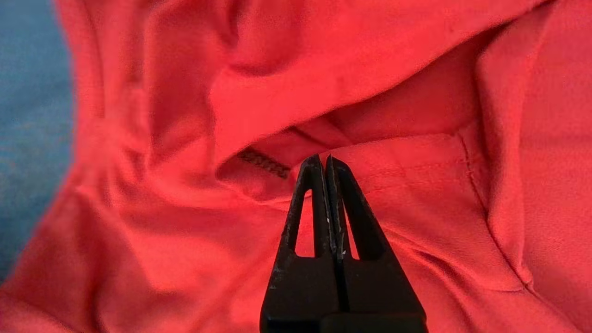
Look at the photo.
Is the spot at x=64, y=285 nearer to the camera than the spot at x=198, y=23, or the other way round?
Answer:
The spot at x=198, y=23.
